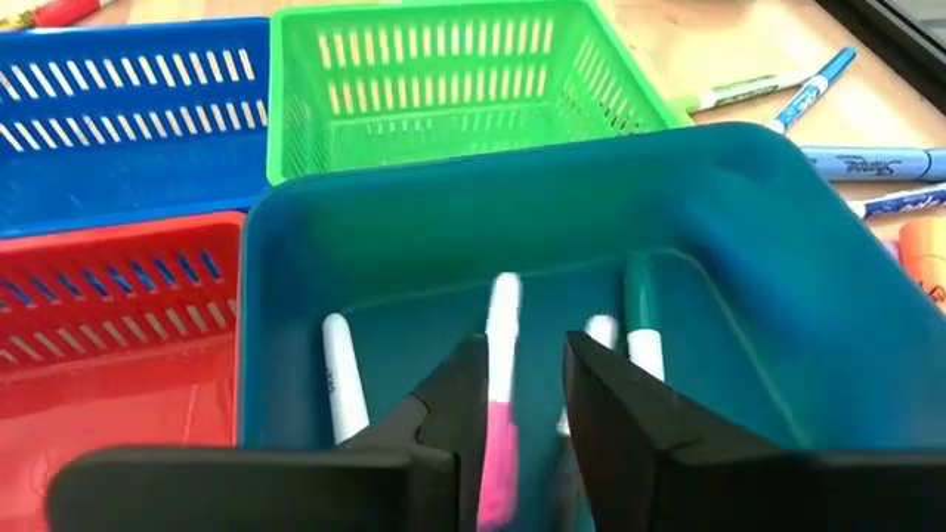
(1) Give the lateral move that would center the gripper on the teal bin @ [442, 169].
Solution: 2.1cm left.
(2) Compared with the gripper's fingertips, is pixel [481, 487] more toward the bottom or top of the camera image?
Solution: Bottom.
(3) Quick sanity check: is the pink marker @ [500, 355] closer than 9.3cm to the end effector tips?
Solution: Yes.
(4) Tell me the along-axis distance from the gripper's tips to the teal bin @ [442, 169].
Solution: Around 6.1cm.
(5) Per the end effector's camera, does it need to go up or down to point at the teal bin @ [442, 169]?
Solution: Up.
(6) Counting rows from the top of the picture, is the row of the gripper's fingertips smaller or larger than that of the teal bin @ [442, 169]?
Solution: Larger.
